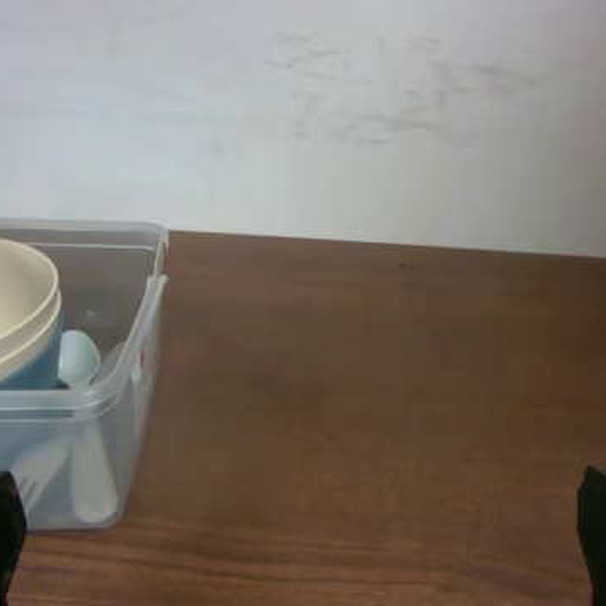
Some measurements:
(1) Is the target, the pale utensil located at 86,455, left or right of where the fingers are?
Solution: Left, as far as I can tell.
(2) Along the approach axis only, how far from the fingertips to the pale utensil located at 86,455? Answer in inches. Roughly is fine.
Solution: Still 5 inches.
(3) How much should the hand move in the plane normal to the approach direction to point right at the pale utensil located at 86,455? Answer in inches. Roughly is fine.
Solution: The gripper should go 4 inches to the left and 4 inches down.
